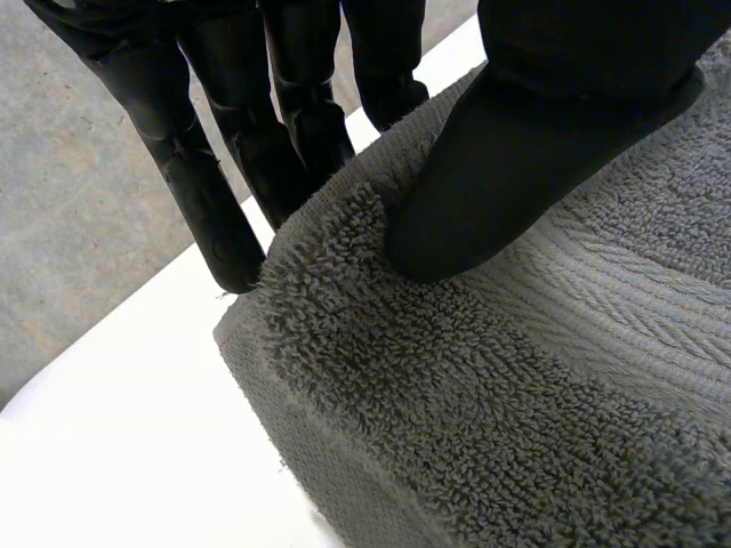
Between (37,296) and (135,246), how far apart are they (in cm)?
11.4

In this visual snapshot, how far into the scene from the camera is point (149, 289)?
20.11 inches

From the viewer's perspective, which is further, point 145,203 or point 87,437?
point 145,203

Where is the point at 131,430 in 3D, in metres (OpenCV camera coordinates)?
(-0.157, 0.102, 0.297)

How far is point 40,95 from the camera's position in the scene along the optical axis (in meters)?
0.447

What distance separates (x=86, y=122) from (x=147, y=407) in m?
0.333

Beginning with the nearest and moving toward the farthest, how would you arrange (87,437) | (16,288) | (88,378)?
(87,437) < (88,378) < (16,288)

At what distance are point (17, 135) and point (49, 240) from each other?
10.9 cm

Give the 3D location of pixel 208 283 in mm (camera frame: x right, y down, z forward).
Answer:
(-150, 6, 426)

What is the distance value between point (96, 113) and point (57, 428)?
0.319 metres

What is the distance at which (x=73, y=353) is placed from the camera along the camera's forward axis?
48.8cm

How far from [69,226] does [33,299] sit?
0.090 metres

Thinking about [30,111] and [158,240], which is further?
[158,240]

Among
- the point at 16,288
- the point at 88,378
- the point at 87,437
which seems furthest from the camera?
the point at 16,288

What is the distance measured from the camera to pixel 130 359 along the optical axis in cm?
38.9

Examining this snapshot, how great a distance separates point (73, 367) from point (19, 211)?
0.172 meters

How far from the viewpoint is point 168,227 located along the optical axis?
0.533m

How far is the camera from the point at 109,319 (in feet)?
1.673

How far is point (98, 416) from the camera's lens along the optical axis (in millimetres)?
341

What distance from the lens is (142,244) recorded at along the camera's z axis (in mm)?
525

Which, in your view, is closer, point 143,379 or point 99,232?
point 143,379

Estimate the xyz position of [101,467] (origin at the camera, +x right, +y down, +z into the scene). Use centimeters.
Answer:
(-17.0, 12.2, 28.4)

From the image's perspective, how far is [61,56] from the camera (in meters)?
0.446
